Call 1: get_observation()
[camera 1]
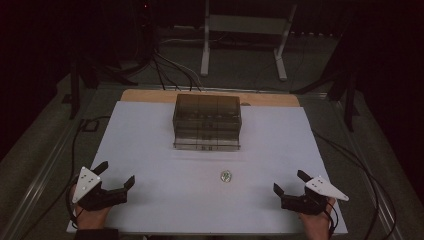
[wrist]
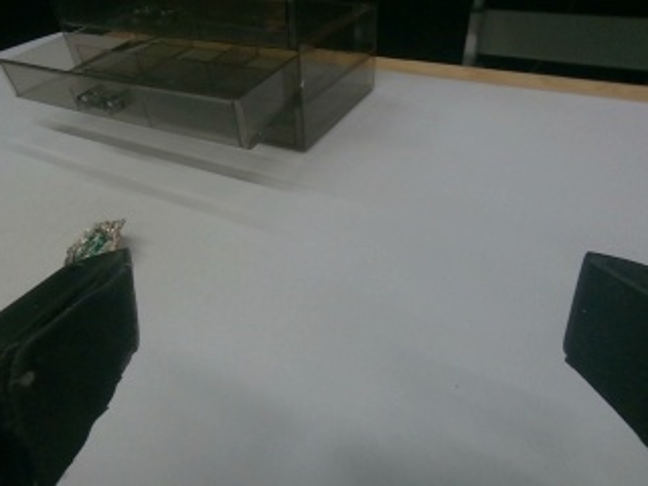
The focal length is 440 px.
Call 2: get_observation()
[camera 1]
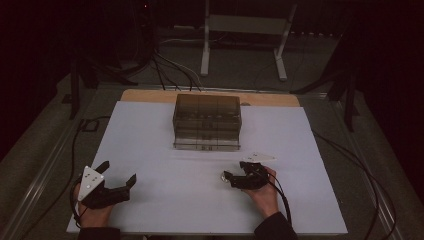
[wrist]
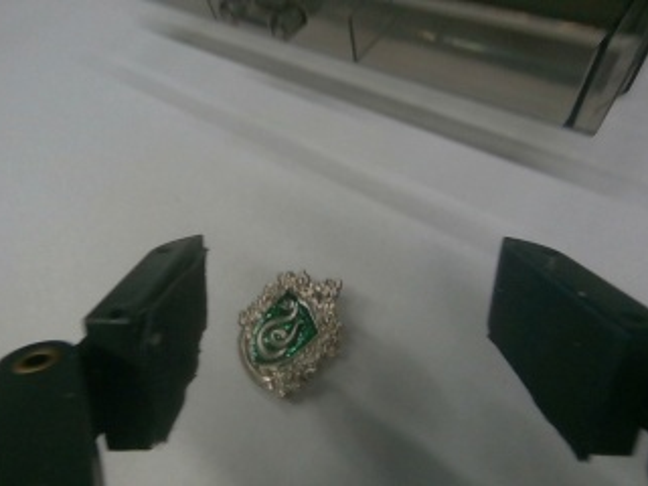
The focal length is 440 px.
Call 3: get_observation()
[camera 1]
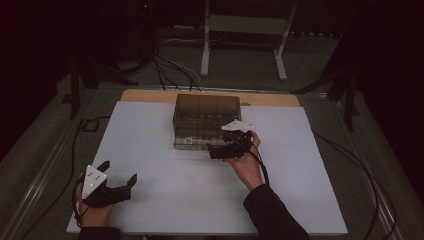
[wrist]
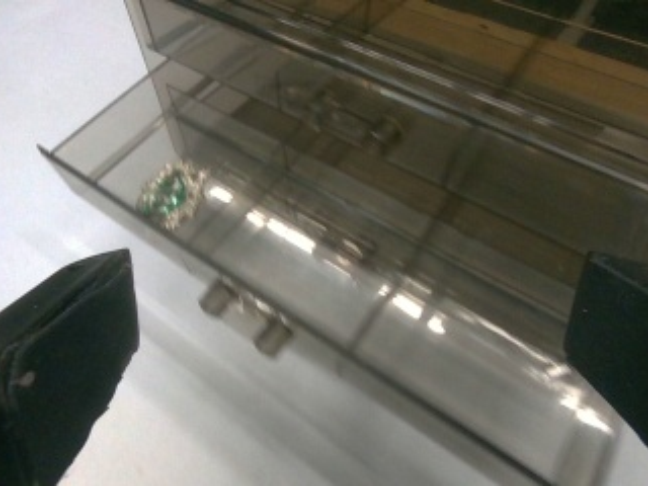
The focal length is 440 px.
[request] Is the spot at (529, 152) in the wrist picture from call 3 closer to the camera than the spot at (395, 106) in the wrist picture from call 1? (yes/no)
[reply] yes
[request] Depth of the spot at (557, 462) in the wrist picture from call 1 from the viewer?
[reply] 15.6 centimeters
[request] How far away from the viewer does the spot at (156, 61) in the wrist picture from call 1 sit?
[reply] 33.5 centimeters
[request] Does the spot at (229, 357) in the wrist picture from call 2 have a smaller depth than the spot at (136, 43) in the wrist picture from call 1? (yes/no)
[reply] yes
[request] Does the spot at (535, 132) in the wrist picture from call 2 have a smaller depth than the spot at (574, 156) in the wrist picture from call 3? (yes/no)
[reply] no
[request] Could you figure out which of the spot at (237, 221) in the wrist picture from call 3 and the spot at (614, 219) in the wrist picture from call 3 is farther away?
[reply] the spot at (237, 221) in the wrist picture from call 3
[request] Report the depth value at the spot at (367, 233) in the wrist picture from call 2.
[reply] 15.9 centimeters
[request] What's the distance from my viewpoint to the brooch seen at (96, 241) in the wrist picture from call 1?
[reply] 23.2 centimeters
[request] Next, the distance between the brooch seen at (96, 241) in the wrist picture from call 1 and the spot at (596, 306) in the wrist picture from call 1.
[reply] 22.9 centimeters
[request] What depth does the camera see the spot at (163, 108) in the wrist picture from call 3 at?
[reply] 21.6 centimeters
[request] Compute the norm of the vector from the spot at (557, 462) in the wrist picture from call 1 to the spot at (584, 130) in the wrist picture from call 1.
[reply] 27.1 centimeters
